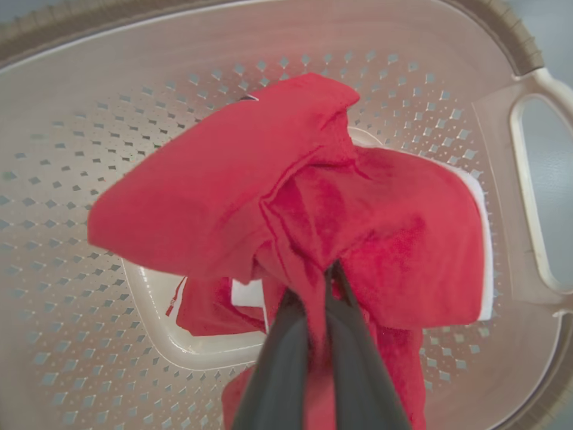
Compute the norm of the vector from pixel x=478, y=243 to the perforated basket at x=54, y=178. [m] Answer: 0.213 metres.
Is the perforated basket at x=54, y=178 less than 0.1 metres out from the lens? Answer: Nope.
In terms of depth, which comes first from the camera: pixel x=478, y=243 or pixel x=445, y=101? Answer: Pixel x=478, y=243.
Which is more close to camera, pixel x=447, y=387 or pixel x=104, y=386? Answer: Pixel x=447, y=387.
